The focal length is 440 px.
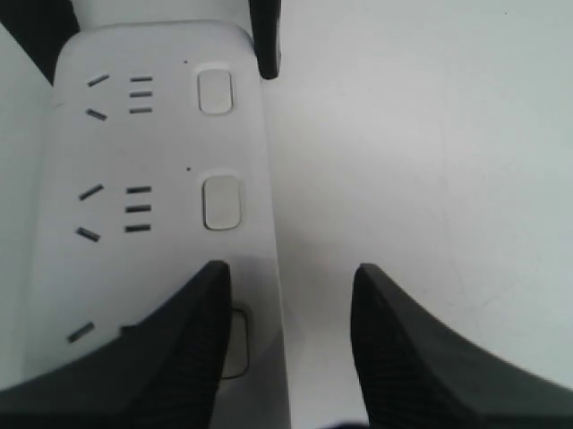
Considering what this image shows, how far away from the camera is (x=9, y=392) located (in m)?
0.057

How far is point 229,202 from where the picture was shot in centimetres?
13.1

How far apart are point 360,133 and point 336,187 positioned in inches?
0.93

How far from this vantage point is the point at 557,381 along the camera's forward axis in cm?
14.0

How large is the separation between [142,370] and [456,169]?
0.132m

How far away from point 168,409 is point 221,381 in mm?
49

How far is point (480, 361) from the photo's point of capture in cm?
7.1

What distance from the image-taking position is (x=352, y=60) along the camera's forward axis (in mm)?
176

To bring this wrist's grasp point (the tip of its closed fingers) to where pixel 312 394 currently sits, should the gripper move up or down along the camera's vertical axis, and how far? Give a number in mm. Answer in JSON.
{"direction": "down", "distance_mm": 28}

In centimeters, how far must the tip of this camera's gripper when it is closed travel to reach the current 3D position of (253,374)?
1.7

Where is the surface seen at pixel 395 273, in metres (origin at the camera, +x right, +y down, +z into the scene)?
(0.037, 0.026, 0.150)

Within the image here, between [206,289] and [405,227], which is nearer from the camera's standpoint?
[206,289]

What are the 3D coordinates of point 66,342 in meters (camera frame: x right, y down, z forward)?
(-0.057, 0.038, 0.115)

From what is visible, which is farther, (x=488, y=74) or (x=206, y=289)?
(x=488, y=74)

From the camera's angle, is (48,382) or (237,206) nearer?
(48,382)

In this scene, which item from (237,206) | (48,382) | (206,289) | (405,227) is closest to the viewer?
(48,382)

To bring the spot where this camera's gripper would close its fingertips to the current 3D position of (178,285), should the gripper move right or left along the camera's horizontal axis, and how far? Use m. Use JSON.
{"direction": "left", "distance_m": 0.031}

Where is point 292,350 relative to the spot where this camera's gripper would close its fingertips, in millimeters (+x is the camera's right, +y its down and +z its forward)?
(0, 16, 21)

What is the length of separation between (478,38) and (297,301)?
5.06 inches

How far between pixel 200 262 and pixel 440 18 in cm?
14.0

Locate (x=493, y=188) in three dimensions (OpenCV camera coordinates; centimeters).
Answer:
(7.4, -0.3, 15.9)

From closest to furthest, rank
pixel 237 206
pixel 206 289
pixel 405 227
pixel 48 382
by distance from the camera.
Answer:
pixel 48 382 → pixel 206 289 → pixel 237 206 → pixel 405 227

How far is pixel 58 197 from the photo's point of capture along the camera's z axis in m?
0.130

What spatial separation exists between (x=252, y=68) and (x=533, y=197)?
109mm

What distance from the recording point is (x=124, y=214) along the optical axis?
12.8 centimetres

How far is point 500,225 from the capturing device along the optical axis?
15.5 centimetres

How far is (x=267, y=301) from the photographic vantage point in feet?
0.399
